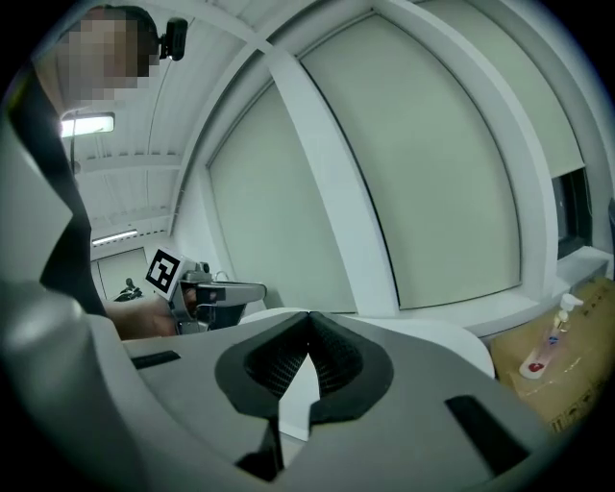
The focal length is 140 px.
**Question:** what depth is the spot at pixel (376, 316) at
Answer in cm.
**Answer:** 75.0 cm.

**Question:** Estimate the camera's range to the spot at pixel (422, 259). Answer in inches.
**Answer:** 27.5 in.

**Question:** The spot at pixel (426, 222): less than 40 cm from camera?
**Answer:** Nope.

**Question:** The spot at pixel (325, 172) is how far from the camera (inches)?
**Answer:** 29.3 in.

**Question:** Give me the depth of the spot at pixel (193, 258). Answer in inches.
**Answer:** 106.1 in.

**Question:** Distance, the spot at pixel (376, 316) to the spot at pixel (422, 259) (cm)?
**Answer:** 42.2 cm.

